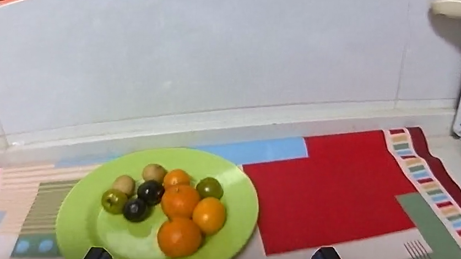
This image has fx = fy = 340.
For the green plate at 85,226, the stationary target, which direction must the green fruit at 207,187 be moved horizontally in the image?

left

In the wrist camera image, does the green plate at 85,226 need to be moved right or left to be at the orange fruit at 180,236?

right

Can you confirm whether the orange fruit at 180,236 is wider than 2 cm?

yep

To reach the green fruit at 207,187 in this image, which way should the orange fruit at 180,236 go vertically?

up

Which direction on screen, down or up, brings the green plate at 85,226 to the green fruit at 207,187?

up

